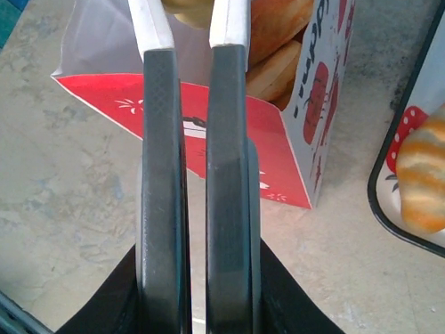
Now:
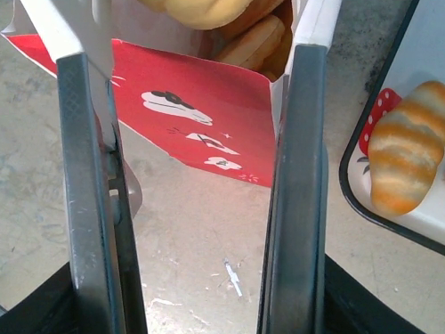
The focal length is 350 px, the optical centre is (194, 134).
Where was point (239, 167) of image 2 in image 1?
[267, 186]
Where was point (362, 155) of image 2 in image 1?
[390, 173]
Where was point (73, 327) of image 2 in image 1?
on the gripper
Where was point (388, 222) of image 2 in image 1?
[421, 240]
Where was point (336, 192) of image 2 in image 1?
[366, 210]
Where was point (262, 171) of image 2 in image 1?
[288, 190]
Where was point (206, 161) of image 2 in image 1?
hidden
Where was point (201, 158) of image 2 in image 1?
hidden
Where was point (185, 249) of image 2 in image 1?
hidden
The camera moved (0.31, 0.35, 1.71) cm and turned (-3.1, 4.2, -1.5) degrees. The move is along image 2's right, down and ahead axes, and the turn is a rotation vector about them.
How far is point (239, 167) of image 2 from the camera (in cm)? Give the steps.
Same point in image 1: (267, 186)
Lens distortion: small
With the camera's turn undone = (267, 186) rotated by (3.1, -4.2, 1.5) degrees = (239, 168)
Shift in y = 168 − 167 = 1 px, too small to triangulate
Estimated depth ≈ 30.2 cm
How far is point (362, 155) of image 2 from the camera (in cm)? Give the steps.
Same point in image 1: (390, 173)
Lens distortion: small
With the camera's turn undone = (390, 173) rotated by (3.1, -4.2, 1.5) degrees = (356, 157)
Shift in x = 356 − 362 = -6 px, too small to triangulate
Estimated depth ≈ 33.6 cm
